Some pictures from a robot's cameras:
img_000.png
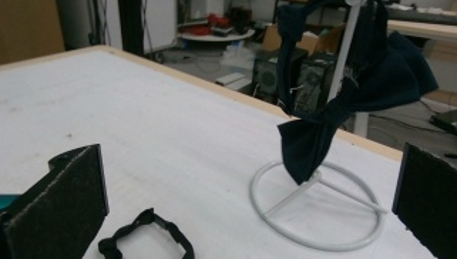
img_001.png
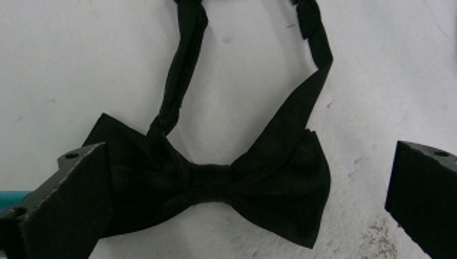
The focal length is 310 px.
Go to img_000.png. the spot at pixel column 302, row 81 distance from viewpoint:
183.7 cm
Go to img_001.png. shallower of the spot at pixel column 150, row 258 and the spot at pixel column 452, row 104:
The spot at pixel column 150, row 258
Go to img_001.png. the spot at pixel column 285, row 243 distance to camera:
13.0 cm
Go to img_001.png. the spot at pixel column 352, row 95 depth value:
15.1 cm
